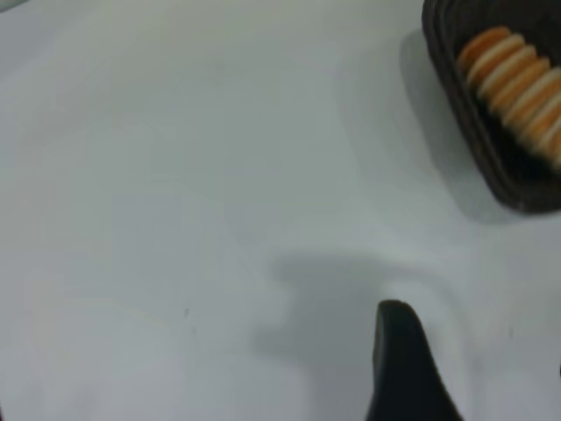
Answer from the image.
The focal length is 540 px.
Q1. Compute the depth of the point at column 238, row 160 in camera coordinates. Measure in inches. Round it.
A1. 21

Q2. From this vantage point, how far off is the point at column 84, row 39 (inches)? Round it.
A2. 22

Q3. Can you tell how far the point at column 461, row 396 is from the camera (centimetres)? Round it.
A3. 48

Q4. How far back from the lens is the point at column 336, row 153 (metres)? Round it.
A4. 0.52

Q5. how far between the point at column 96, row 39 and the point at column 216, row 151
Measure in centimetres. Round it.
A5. 18

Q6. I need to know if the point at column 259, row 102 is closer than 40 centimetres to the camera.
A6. no

